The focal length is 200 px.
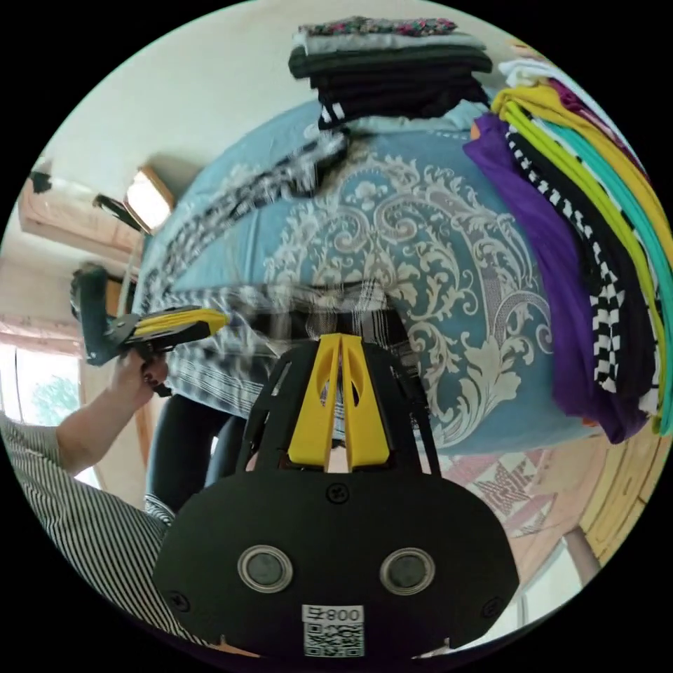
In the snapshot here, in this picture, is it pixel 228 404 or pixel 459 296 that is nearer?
pixel 459 296

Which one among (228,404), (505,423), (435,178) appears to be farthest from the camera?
(228,404)

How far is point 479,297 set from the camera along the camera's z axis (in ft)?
0.534

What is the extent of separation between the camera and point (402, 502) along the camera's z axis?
4.2 centimetres

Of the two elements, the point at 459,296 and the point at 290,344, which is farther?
the point at 290,344

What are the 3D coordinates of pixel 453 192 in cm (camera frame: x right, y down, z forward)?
(14.4, -18.7, 17.9)

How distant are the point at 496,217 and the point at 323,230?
0.738 ft

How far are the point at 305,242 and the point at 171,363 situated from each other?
0.446 m

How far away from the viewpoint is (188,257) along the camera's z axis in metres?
0.432

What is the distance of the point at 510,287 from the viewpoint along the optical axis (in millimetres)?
150

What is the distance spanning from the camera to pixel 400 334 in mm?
191

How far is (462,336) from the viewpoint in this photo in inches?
6.53

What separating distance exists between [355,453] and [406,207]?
0.260 meters

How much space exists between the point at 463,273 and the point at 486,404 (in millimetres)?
131

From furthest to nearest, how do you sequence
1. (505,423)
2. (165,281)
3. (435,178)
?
(165,281) > (435,178) > (505,423)

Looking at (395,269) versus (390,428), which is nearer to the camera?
(390,428)

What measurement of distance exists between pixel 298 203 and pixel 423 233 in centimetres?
21.2

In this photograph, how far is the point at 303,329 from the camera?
0.233 m

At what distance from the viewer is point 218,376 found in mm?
285

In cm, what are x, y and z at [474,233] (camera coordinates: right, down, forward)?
(15.1, -12.1, 16.9)

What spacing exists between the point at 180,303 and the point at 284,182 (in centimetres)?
38.8

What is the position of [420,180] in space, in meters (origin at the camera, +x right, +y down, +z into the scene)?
(0.109, -0.215, 0.197)

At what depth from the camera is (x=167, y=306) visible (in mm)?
455
